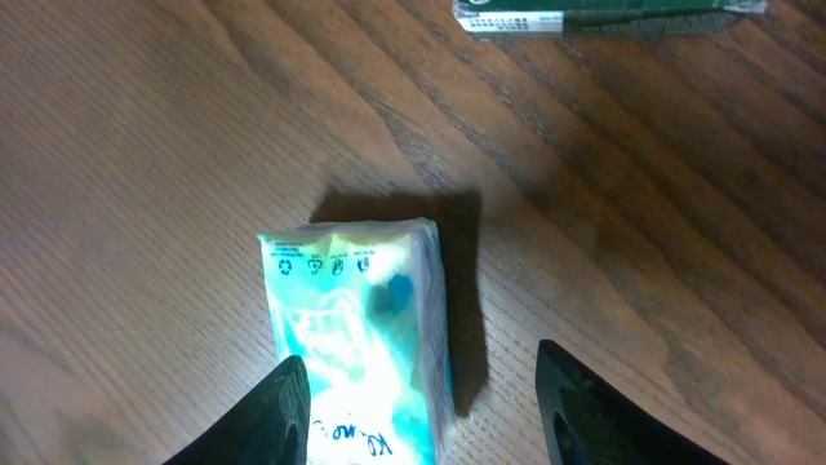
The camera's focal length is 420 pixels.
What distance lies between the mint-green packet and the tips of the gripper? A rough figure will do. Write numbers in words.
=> Three centimetres.
